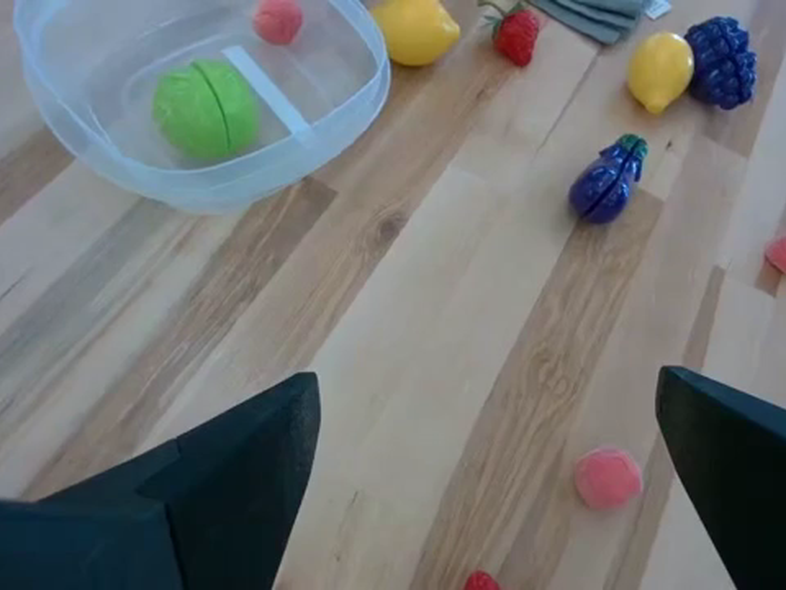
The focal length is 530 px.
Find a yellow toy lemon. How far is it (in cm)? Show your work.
Location: (664, 58)
Endpoints: (638, 47), (681, 90)
Size in the image = √((681 − 638)² + (90 − 47)²) = 61 px
True size ≈ 4.2 cm
Depth = focal length × true size ÷ size in the image = 530 × 4.2 ÷ 61 = 36.5 cm
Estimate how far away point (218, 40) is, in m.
0.341
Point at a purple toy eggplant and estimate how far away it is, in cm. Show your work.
Location: (601, 189)
Endpoints: (593, 162), (630, 195)
Size in the image = √((630 − 593)² + (195 − 162)²) = 50 px
True size ≈ 2.9 cm
Depth = focal length × true size ÷ size in the image = 530 × 2.9 ÷ 50 = 30.7 cm
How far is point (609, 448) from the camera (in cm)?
27.6
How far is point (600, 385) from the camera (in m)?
0.292
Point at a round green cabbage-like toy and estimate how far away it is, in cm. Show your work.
Location: (205, 104)
Endpoints: (162, 133), (249, 89)
Size in the image = √((249 − 162)² + (133 − 89)²) = 97 px
True size ≈ 5.1 cm
Depth = focal length × true size ÷ size in the image = 530 × 5.1 ÷ 97 = 27.9 cm
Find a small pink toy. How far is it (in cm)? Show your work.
Location: (608, 481)
Endpoints: (575, 478), (641, 478)
Size in the image = 641 − 575 = 66 px
True size ≈ 3.1 cm
Depth = focal length × true size ÷ size in the image = 530 × 3.1 ÷ 66 = 24.9 cm
